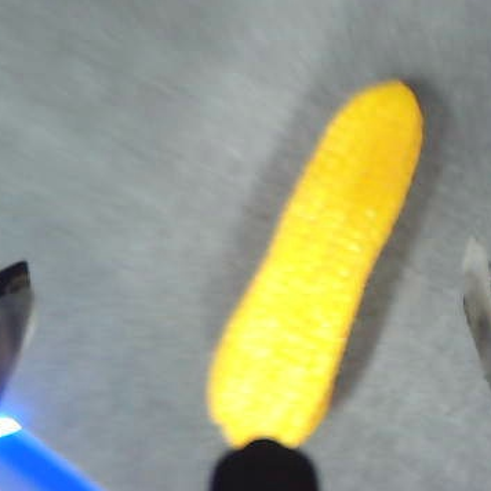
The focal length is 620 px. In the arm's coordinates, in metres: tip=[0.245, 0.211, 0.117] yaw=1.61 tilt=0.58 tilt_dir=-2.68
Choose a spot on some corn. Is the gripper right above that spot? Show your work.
Corn: pixel (282, 344)
Spot straight below the gripper: (311, 271)
Gap right in the picture ≈ -0.010 m
Gap up in the picture ≈ -0.024 m
Picture right, in the arm's axes = (cos(yaw), sin(yaw)) = (cos(1.61), sin(1.61)) = (-0.039, 0.999)
Picture up, in the arm's axes = (-sin(yaw), cos(yaw)) = (-0.999, -0.039)
Move = gap right × picture right + gap up × picture up = -0.010 × (-0.039, 0.999) + (-0.024) × (-0.999, -0.039) = (0.024, -0.009) m
New position = tip + move = (0.245, 0.211) + (0.024, -0.009) = (0.269, 0.202) m
Length of the move = √(0.024² + (-0.009)²) = 0.026 m
Lined up (within 0.02 m)? 0.026 ≥ 0.02, so no
